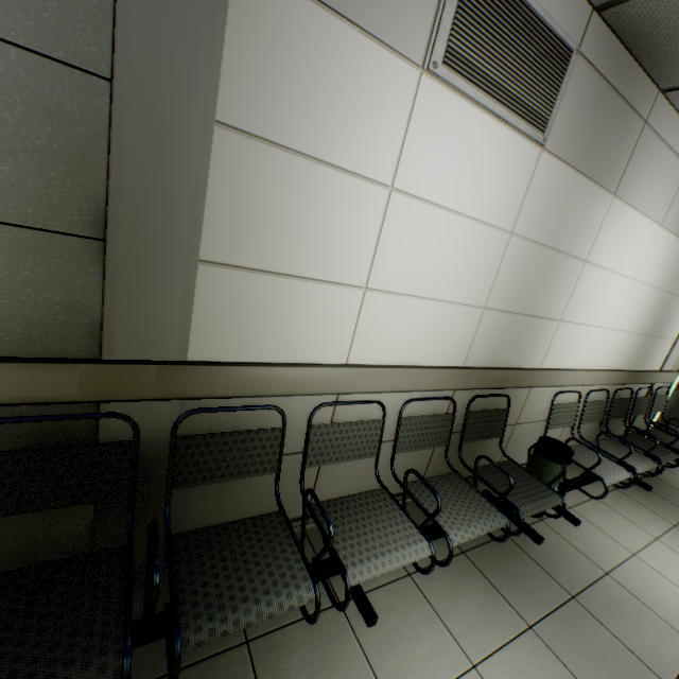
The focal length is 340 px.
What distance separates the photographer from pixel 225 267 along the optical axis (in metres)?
1.41

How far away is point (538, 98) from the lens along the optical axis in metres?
1.86

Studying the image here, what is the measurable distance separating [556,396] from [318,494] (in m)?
2.42

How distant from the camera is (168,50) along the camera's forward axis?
1.06 meters

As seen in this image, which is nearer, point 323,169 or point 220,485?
point 323,169

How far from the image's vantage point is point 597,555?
262cm

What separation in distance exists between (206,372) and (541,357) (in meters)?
2.72

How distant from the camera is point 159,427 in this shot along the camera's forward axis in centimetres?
148

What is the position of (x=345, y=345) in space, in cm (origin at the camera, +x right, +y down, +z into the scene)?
(3, 3, 185)

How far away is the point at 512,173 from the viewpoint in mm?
1994

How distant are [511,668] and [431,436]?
1206 mm

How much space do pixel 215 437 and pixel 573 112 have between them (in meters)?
2.75

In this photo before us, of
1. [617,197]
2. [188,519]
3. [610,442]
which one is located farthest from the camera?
[610,442]

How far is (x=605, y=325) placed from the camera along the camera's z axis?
10.7 feet

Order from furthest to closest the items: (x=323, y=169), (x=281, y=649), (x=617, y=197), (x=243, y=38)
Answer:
1. (x=617, y=197)
2. (x=281, y=649)
3. (x=323, y=169)
4. (x=243, y=38)

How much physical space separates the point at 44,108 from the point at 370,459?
2.26 meters

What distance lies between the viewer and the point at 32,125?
3.30 ft

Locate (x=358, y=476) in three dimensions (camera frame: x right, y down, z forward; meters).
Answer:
(0.13, 0.93, 2.30)

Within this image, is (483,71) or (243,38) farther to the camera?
(483,71)

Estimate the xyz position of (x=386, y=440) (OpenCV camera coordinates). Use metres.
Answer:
(0.32, 0.69, 2.31)

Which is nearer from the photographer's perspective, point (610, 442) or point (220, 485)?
point (220, 485)

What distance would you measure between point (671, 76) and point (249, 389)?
3262 mm

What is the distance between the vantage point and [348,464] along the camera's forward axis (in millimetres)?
2211
